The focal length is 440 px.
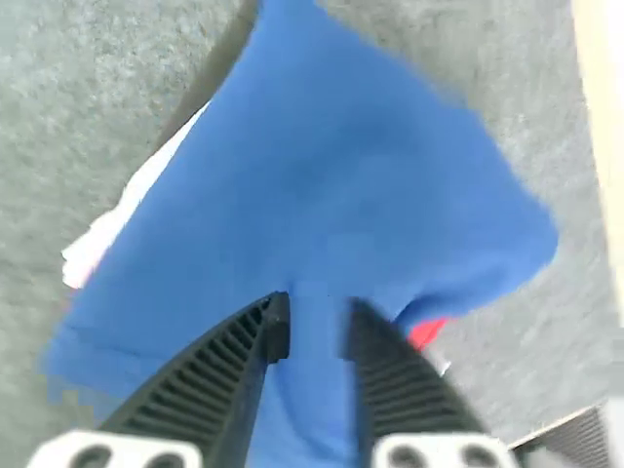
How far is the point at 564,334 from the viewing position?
32.5cm

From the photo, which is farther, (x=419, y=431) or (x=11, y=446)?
(x=11, y=446)

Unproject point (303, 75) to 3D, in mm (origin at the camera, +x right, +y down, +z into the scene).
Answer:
(-9, -76, 211)

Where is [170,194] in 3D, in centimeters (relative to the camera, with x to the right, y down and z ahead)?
(-6.9, -1.8, 20.1)

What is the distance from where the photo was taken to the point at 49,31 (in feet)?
0.708

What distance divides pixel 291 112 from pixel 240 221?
58 millimetres

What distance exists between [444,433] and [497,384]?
262mm

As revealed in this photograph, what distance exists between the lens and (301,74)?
0.211 m

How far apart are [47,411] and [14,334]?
1.68 inches

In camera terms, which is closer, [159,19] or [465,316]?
[159,19]

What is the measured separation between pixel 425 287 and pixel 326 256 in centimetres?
5.0

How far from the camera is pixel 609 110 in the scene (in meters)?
0.314

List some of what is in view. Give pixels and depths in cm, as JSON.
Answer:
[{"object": "blue shirt", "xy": [323, 195], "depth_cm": 21.8}]

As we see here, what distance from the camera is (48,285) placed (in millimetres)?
225

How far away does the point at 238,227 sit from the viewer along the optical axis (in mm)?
212

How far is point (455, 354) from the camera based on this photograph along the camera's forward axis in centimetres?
30.0

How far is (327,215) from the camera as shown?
0.717 ft

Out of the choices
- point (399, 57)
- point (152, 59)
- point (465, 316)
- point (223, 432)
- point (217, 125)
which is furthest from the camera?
point (465, 316)
